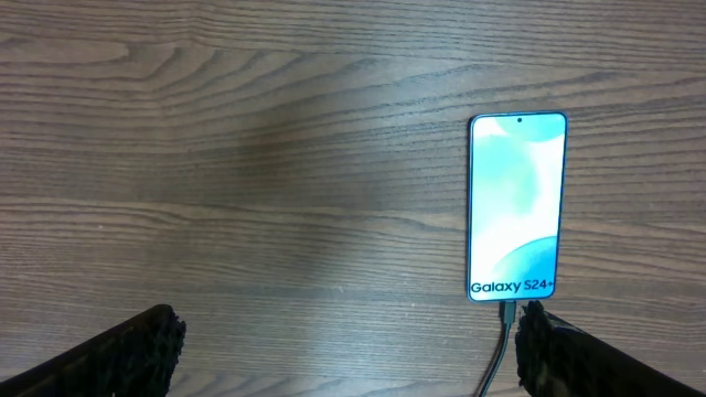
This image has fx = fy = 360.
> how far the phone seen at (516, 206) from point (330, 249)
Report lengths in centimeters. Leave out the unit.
15.7
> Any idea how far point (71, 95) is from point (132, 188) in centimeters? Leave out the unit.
8.3
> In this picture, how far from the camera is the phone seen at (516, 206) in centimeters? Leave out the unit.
28.9
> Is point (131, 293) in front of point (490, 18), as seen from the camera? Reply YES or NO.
NO
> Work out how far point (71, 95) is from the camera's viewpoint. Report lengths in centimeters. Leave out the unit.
27.5
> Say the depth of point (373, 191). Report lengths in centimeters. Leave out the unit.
29.4
